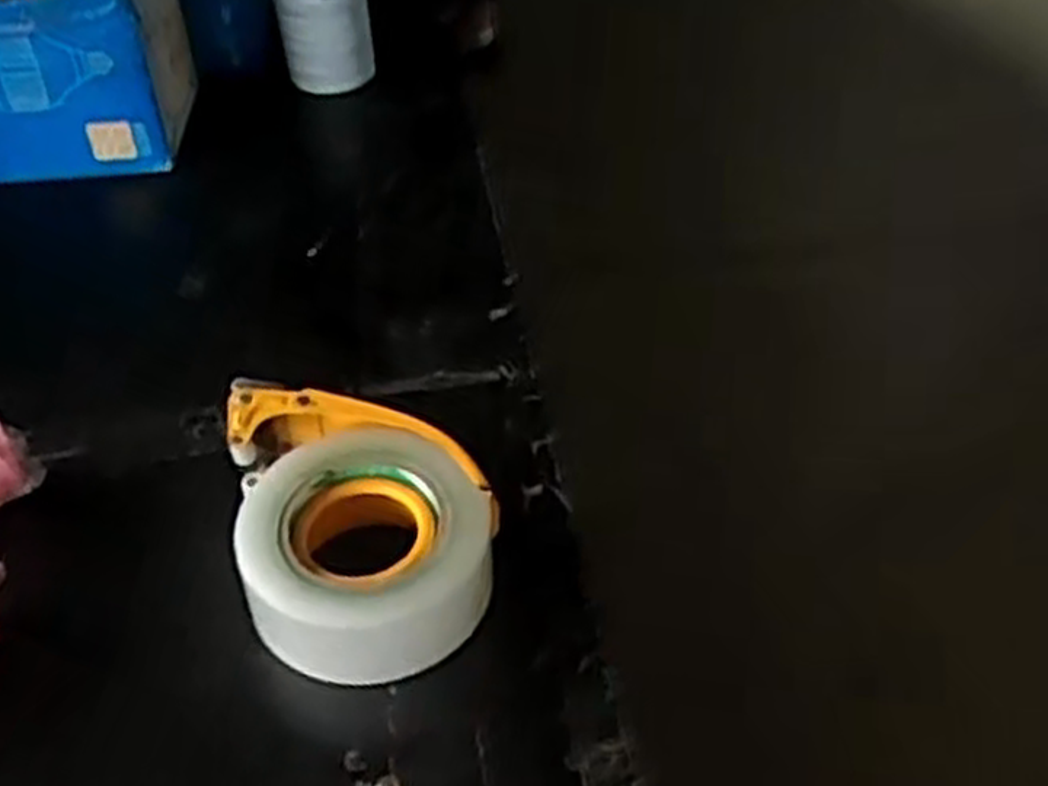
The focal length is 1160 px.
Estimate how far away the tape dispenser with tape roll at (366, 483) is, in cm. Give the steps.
Edges: (354, 397), (354, 687)
Actual size ≈ 14.9 cm
Size in the image = 687 - 397 = 290 px
Distance = focal length * actual size / size in the image = 1160 * 14.9 / 290 = 59.6 cm
